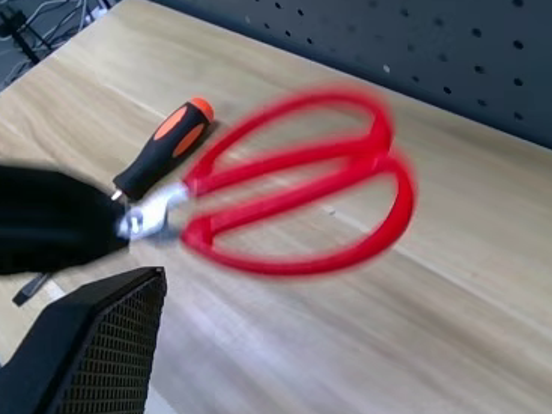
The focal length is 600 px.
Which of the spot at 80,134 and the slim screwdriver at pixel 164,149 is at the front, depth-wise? The slim screwdriver at pixel 164,149.
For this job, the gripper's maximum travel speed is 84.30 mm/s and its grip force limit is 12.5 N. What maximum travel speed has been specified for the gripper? 84.30 mm/s
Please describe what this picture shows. A gripper holds a pair of red-handled scissors, blurred by motion, above a light wood-grain surface on which a black-and-orange screwdriver lies near a dark perforated panel.
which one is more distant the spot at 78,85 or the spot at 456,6 The spot at 78,85.
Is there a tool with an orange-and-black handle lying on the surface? Yes, there is.
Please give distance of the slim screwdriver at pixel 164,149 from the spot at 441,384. 25.6 centimetres.
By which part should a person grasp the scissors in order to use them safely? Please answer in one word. Handles
